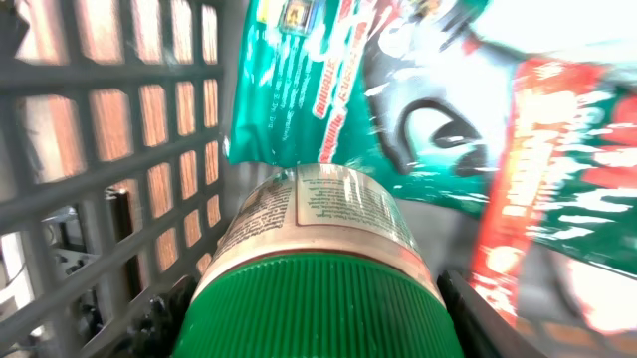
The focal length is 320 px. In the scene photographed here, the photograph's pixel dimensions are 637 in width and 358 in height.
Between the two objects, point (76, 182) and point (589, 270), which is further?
point (589, 270)

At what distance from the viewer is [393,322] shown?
61mm

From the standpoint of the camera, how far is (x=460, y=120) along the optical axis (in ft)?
0.56

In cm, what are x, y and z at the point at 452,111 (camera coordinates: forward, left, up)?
(17.0, -7.0, 3.6)

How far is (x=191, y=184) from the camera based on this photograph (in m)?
0.17

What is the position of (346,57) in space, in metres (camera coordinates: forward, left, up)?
(0.168, -0.014, 0.064)

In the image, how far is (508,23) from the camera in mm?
152

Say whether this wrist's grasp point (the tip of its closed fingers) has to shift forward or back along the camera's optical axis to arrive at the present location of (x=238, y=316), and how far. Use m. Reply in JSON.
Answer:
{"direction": "back", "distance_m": 0.035}

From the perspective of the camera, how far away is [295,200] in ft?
0.30

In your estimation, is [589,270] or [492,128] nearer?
[492,128]

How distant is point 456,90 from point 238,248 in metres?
0.14

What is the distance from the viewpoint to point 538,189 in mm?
175

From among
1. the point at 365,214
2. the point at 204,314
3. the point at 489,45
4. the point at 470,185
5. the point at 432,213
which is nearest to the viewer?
the point at 204,314

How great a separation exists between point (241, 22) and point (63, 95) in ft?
0.35

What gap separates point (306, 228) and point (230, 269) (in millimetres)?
20

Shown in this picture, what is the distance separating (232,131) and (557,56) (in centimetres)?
17.0

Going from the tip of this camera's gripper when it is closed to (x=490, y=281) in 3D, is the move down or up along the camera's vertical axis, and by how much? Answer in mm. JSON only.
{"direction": "down", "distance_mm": 28}

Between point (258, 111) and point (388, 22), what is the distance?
0.08 metres

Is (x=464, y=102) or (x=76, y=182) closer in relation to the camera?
(x=76, y=182)

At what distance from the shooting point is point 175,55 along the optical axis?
0.14 m

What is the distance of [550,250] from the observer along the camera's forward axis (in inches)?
7.82

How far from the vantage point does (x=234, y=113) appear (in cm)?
18.2

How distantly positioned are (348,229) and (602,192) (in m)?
0.17

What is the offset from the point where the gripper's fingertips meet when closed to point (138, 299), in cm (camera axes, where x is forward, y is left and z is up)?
(4.6, 7.9, -2.0)

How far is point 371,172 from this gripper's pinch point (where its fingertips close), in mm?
103

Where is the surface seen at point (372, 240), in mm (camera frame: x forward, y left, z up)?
(79, -13, -15)

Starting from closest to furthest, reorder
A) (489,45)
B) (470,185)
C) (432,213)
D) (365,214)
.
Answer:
(365,214)
(489,45)
(470,185)
(432,213)
